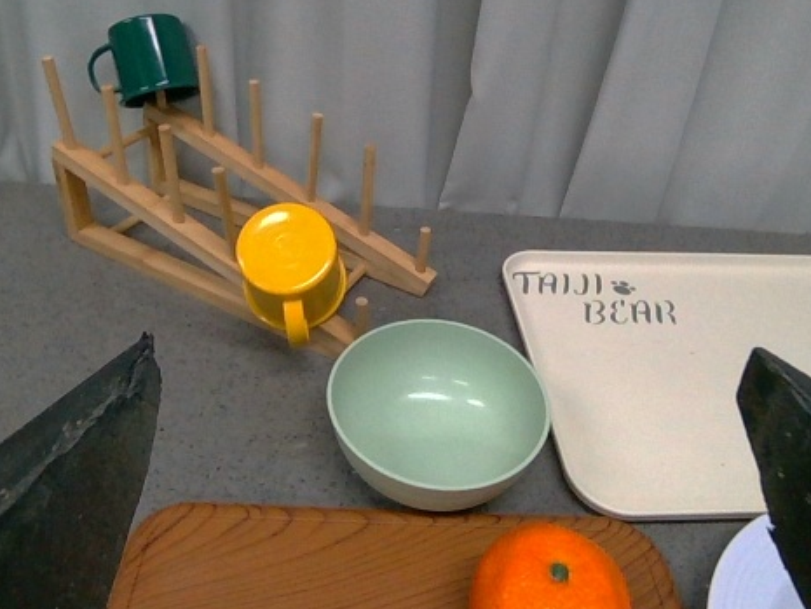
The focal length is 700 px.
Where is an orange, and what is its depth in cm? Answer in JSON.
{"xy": [550, 590], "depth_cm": 30.3}
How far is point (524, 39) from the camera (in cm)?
61.7
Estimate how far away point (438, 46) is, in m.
0.639
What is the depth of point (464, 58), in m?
0.649
